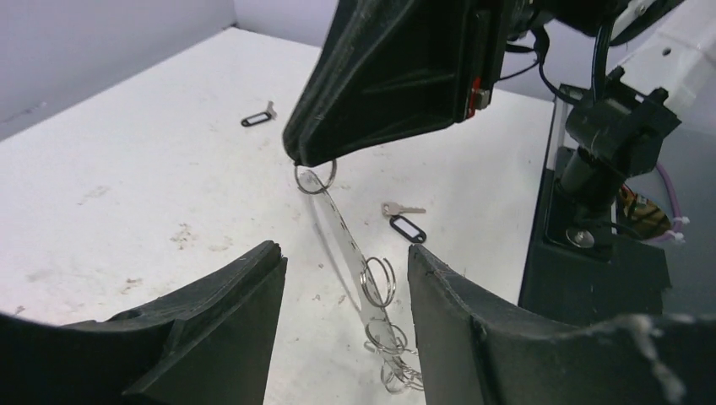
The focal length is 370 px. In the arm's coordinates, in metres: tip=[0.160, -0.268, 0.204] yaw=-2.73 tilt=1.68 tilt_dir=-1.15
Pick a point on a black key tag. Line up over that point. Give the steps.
Black key tag: at (406, 228)
Where the gripper would land: below the picture
Error right in the picture ≈ 0.068 m
Error up in the picture ≈ 0.186 m
Picture right, in the arm's axes = (cos(yaw), sin(yaw)) = (cos(-2.73), sin(-2.73)) = (-0.916, -0.400)
Picture up, in the arm's axes = (-sin(yaw), cos(yaw)) = (0.400, -0.916)
Move = error right * picture right + error up * picture up = 0.068 * (-0.916, -0.400) + 0.186 * (0.400, -0.916) = (0.012, -0.198) m
New position = tip + move = (0.160, -0.268) + (0.012, -0.198) = (0.172, -0.466) m
Length of the move = sqrt(0.012^2 + (-0.198)^2) = 0.198 m
Lined up before the move (within 0.02 m)? 0.198 >= 0.02, so no
